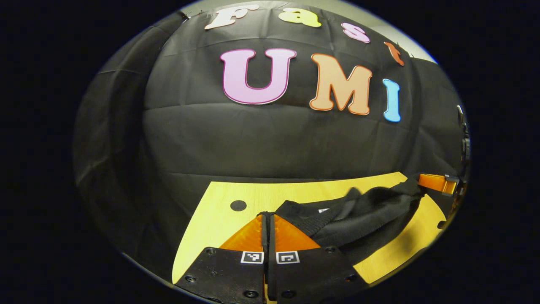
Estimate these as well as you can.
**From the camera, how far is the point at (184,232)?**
It's about 60.6 cm away.

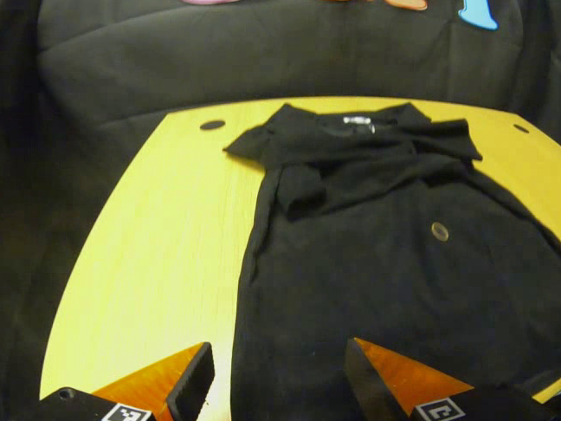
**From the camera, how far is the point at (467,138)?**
It's about 33.3 cm away.

